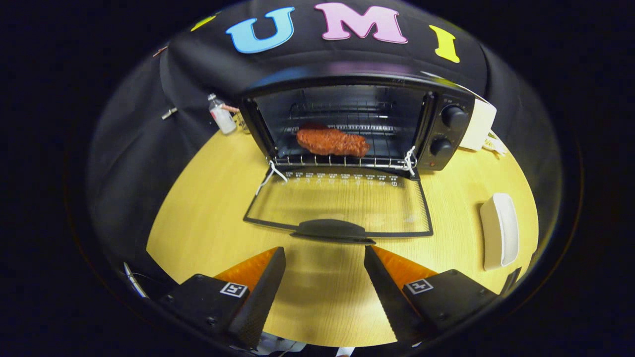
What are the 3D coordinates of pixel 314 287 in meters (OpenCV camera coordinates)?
(-0.011, 0.157, 0.177)

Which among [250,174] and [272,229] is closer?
[272,229]

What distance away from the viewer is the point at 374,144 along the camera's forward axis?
0.971ft

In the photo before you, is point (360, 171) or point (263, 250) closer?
point (263, 250)

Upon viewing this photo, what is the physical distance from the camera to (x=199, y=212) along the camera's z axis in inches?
11.50

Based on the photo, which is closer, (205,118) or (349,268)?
(349,268)

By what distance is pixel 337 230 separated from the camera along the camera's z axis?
21.5cm

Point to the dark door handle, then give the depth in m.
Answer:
[331,230], 0.216 m

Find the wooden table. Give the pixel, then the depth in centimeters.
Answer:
[208, 217], 28.1 centimeters

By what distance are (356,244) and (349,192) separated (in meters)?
0.097

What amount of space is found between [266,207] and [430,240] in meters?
0.274

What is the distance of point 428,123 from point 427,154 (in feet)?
0.204

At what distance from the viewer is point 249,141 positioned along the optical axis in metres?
0.435

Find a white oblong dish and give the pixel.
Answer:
[499,231]

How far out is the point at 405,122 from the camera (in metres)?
0.238

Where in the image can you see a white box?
[480,123]

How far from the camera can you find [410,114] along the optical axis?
208 mm

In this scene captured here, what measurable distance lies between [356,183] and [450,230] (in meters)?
0.187

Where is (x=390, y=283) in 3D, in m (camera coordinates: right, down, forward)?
(0.043, 0.072, 0.079)

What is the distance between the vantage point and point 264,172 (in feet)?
1.086

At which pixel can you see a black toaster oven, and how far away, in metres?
[436,99], 0.135 metres

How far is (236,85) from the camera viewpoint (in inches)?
22.13

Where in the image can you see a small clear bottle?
(222, 114)
